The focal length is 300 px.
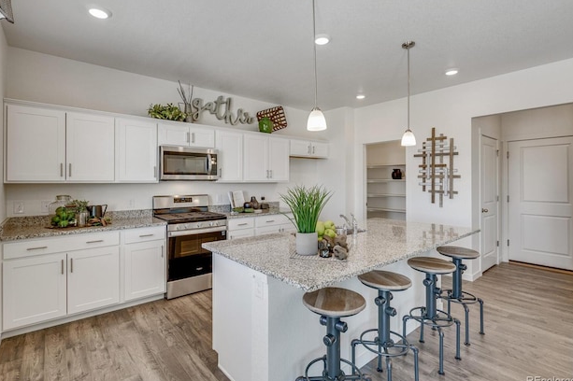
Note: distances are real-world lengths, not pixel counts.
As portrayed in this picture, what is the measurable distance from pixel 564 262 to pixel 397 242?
4.08 metres

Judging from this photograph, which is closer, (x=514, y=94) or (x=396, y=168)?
(x=514, y=94)

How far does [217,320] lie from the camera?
219 cm

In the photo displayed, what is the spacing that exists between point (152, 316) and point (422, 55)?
3.90 meters

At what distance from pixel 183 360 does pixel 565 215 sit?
5526 mm

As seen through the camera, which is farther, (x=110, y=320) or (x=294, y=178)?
(x=294, y=178)

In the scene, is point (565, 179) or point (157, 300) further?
point (565, 179)

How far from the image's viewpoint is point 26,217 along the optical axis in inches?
122

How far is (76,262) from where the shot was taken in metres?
2.87

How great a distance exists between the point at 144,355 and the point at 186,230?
56.4 inches

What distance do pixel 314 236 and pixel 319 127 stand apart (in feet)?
3.16

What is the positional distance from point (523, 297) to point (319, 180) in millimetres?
3449

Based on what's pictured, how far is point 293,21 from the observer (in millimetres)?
2488

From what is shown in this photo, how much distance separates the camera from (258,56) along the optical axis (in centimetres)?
320

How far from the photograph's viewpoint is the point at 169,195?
4.01 metres

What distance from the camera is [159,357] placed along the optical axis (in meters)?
2.35

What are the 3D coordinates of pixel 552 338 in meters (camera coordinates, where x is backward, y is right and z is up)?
(-2.59, 2.31, -1.28)

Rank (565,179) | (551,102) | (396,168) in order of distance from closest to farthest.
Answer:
(551,102) < (565,179) < (396,168)

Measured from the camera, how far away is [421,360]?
2312 mm

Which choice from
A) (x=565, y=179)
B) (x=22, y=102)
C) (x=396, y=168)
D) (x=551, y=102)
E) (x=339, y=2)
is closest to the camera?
(x=339, y=2)

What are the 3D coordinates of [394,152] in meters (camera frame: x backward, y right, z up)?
(-6.14, 2.22, 0.78)

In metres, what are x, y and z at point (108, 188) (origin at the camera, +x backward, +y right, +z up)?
(-3.56, -2.10, 0.03)

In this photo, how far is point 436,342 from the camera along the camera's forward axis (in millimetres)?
2578
